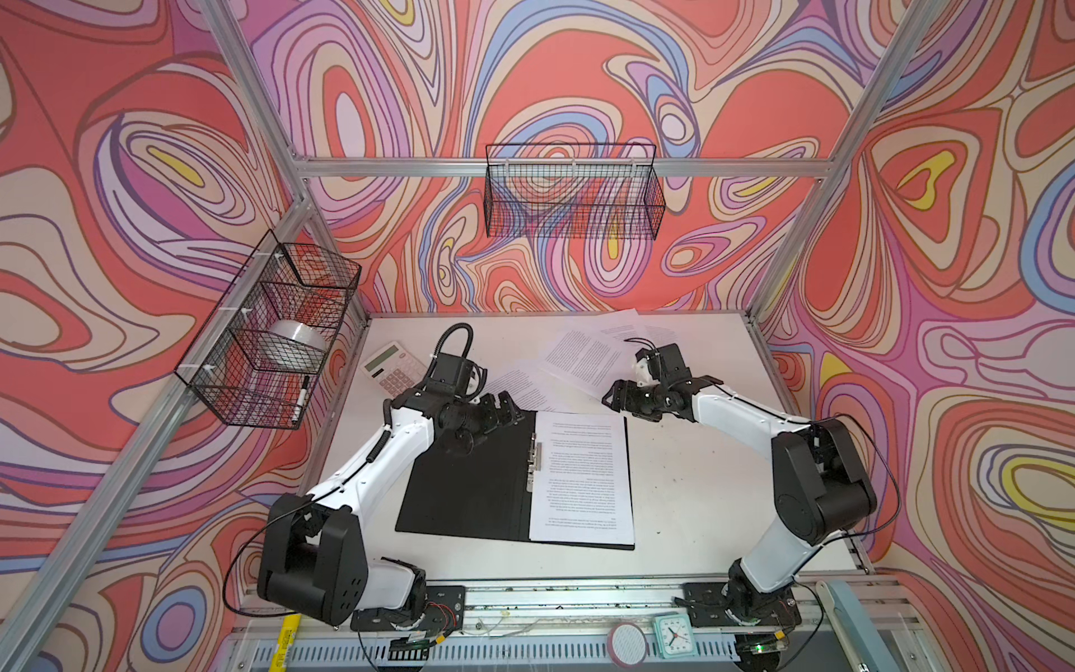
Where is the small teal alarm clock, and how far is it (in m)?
(676, 637), 0.704 m
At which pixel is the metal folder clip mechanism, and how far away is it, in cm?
(536, 460), 92.1 cm
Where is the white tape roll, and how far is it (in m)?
(308, 334), 0.751 m
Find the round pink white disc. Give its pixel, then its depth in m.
(627, 643), 0.680 m
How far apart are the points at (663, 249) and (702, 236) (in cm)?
10.3
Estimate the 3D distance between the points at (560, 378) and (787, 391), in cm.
62.4
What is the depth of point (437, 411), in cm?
59.1
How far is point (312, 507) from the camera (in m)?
0.440
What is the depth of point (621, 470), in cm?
92.1
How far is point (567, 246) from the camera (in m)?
1.115
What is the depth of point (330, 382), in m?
1.093
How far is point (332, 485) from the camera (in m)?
0.456
